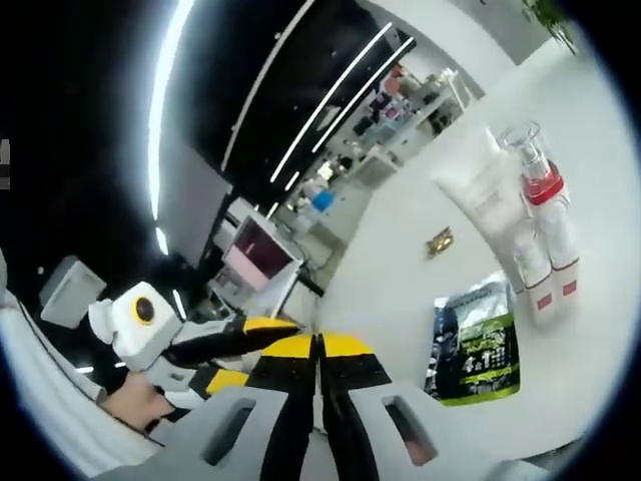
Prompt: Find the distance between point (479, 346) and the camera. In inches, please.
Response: 6.3 in

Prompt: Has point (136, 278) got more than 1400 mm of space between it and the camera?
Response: Yes

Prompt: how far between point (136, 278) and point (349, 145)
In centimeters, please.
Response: 502.4 cm

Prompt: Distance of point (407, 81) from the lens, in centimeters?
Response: 303.5 cm

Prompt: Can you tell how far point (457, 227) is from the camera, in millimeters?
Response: 345 mm

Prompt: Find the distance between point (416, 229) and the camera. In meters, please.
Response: 0.498 m

